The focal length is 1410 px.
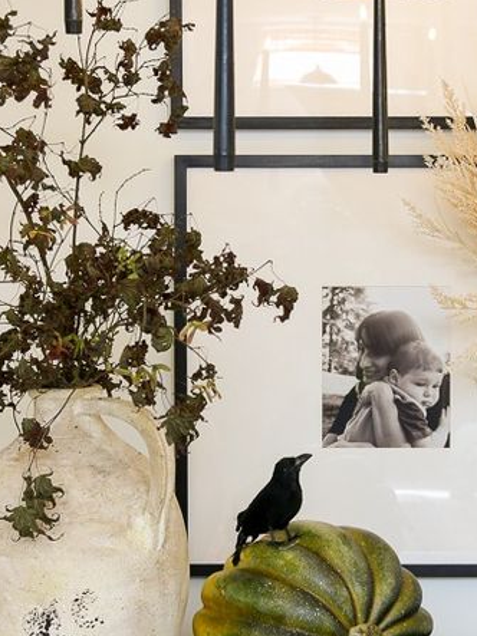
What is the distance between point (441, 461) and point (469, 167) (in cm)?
41

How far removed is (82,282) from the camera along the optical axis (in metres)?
1.58

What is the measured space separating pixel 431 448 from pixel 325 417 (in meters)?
0.15

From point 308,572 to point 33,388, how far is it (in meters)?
0.37

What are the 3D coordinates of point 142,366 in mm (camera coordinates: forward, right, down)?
(1611, -108, 55)

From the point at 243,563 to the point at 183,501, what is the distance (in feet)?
1.26

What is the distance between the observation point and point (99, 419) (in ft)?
5.35

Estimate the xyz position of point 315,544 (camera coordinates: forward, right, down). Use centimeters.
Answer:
(159, 9, 26)

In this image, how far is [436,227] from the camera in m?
1.94

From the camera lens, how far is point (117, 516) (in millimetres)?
1562

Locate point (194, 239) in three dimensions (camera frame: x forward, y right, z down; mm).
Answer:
(1616, -49, -90)

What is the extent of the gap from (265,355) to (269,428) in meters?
0.10

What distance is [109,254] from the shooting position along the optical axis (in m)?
1.57

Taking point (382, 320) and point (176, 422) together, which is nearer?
point (176, 422)

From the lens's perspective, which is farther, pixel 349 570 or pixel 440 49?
pixel 440 49

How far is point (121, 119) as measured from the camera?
5.88 feet

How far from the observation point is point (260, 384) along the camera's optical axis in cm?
198

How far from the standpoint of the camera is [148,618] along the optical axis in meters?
1.57

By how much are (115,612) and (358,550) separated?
28 centimetres

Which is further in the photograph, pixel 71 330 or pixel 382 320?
pixel 382 320

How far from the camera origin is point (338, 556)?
1.58m
